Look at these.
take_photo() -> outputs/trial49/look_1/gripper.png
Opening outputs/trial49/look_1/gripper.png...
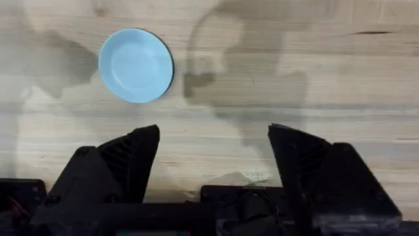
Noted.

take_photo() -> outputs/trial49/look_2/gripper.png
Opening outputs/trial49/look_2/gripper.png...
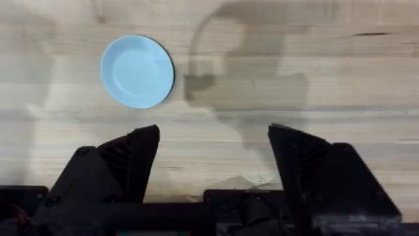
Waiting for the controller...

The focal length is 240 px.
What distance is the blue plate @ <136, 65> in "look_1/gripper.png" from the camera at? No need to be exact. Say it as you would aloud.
Fifteen inches
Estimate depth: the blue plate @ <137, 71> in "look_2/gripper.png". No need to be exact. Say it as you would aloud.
Fifteen inches
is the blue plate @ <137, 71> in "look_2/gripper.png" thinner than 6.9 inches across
Yes
